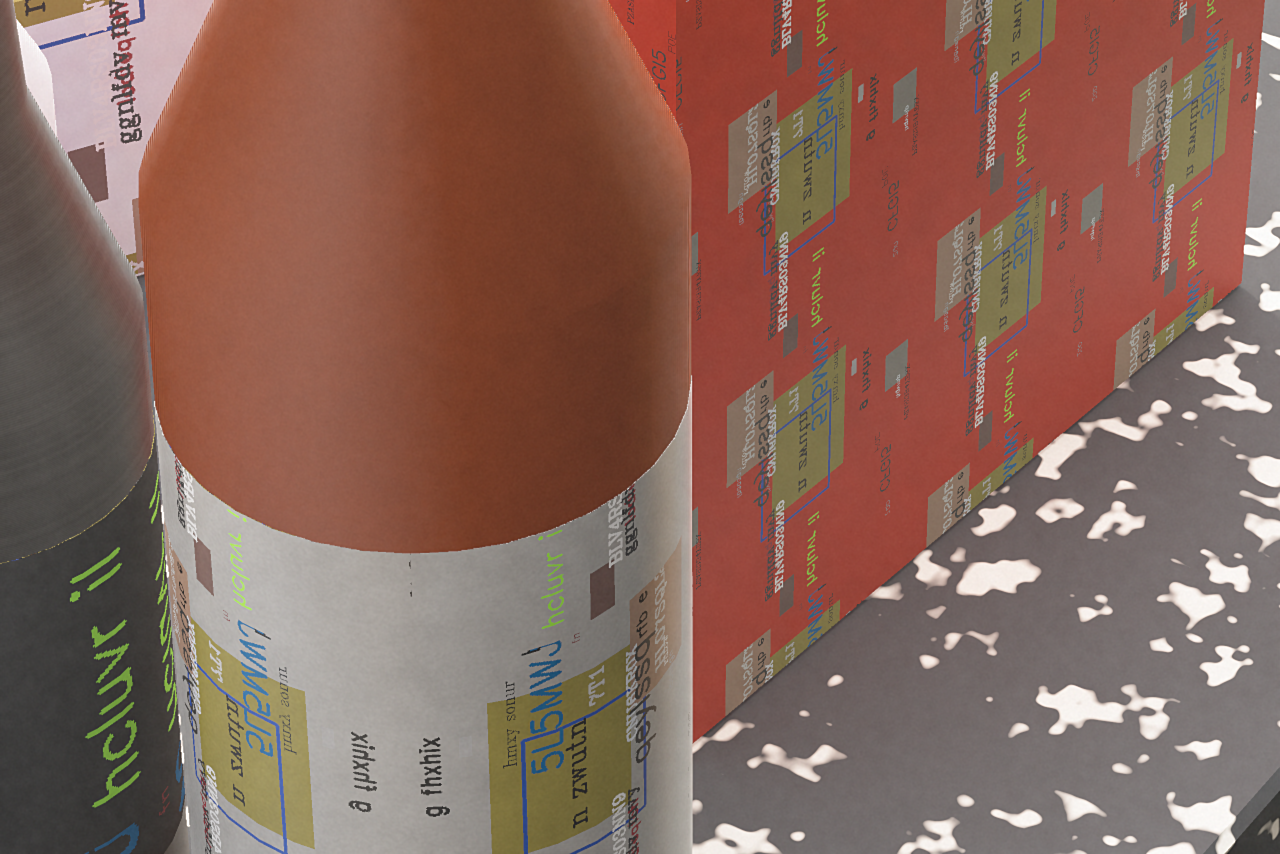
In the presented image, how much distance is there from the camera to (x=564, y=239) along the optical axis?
70.9cm

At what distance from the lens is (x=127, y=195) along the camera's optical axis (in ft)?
3.303

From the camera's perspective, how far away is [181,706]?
78.7cm

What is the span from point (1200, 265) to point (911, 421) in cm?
9.2

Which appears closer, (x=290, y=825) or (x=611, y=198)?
(x=611, y=198)

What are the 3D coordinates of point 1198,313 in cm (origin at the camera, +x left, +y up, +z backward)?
(-10.5, 2.1, -100.6)

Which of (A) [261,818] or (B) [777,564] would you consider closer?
(A) [261,818]

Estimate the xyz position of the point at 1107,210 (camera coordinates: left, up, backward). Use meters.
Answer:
(-0.084, 0.039, -0.959)

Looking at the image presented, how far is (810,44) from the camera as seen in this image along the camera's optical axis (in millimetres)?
852

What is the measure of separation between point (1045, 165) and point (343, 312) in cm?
25.4

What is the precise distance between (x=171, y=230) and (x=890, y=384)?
0.228 m

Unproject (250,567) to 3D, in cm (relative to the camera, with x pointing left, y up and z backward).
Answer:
(5.4, -1.9, -74.1)

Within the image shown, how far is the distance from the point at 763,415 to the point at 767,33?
0.255ft

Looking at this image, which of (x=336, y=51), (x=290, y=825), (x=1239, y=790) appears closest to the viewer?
(x=336, y=51)

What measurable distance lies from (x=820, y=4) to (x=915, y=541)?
137mm

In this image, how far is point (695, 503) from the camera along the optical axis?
88.4 cm

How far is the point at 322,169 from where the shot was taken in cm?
70.1

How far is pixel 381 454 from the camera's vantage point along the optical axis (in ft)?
2.356

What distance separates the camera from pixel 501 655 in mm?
743

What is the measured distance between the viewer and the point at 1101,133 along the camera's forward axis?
37.19 inches

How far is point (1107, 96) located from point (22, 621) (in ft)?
0.806

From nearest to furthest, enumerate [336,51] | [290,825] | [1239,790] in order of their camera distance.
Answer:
[336,51]
[290,825]
[1239,790]
